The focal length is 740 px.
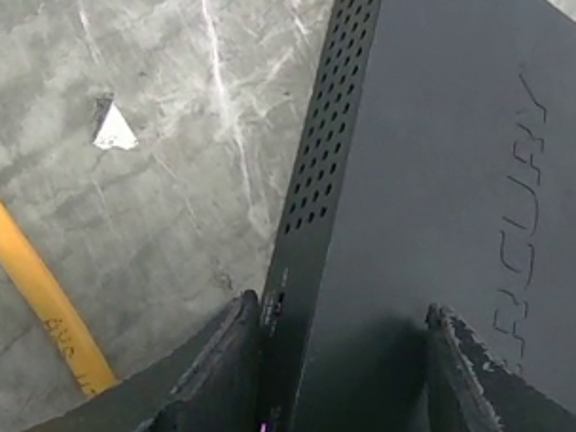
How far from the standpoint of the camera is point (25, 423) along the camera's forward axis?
134 millimetres

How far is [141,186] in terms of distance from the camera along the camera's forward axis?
15.5 centimetres

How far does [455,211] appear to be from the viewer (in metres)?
0.159

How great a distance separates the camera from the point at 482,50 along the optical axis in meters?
0.176

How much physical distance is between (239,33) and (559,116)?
3.27 inches

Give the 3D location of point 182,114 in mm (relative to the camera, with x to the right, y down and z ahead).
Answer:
(-22, -22, 164)

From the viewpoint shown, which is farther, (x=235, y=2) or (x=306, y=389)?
(x=235, y=2)

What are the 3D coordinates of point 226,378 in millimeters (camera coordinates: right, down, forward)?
(-9, 24, 111)

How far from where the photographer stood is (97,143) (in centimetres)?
15.3

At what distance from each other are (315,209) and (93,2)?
0.064 meters

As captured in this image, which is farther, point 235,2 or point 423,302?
point 235,2

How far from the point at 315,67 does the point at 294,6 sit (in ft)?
0.053

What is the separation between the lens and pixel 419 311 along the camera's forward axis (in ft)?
0.488

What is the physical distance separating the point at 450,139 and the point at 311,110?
33 millimetres

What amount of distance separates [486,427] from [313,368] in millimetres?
55

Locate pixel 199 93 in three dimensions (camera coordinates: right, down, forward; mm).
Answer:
(-19, -27, 168)

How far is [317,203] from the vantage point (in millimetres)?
153

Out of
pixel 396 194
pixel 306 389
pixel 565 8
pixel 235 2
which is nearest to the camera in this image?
pixel 306 389

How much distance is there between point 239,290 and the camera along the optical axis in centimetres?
16.0

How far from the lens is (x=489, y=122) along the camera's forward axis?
171mm

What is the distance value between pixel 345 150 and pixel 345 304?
0.032 metres

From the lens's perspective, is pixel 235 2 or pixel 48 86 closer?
pixel 48 86

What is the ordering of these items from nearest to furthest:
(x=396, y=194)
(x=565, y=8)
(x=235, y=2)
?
1. (x=396, y=194)
2. (x=235, y=2)
3. (x=565, y=8)
